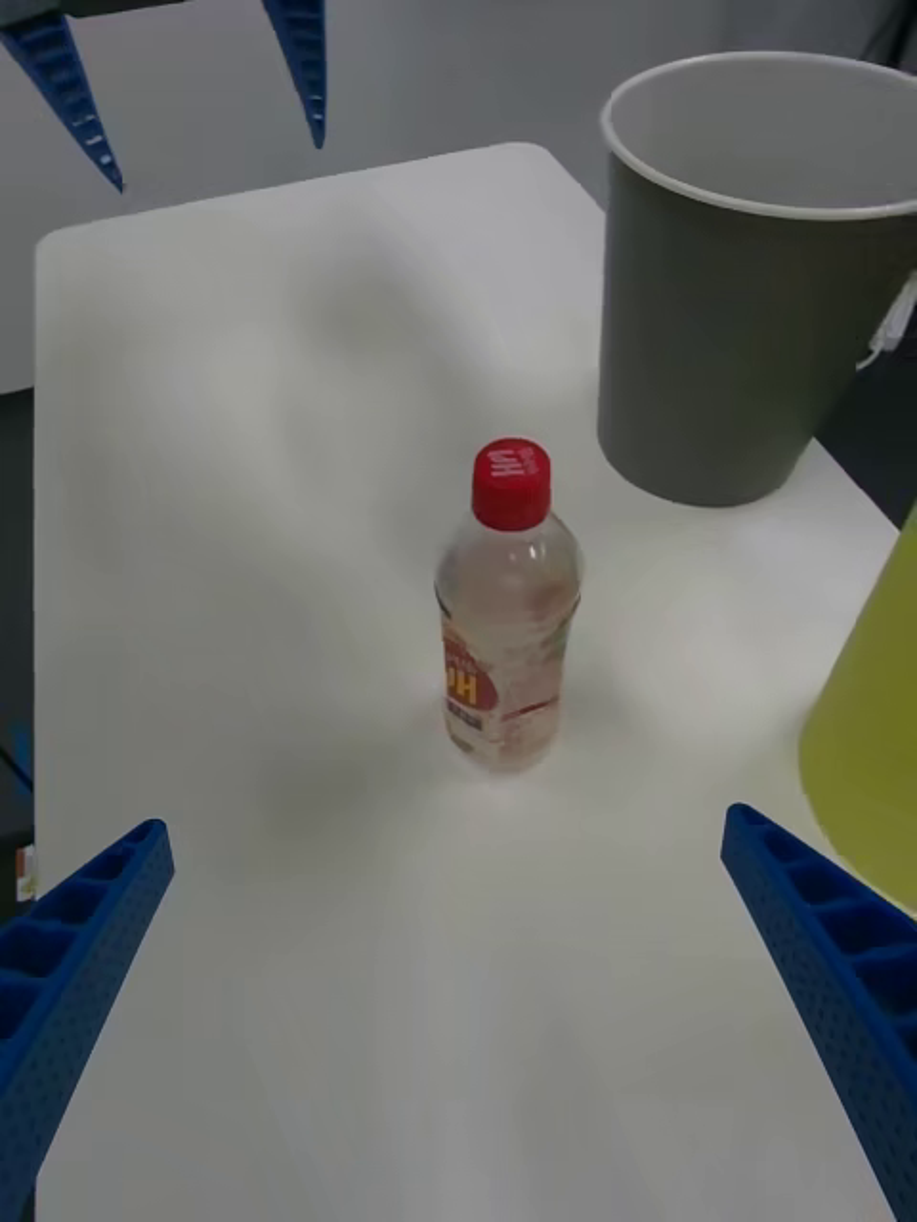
I'm trying to figure out if the gray bin at [744, 287] or the bottle at [509, 613] is closer to the camera. Which?
Options: the gray bin | the bottle
the bottle
Test: the bottle at [509, 613] width greater than 3 cm?
Options: Yes | No
Yes
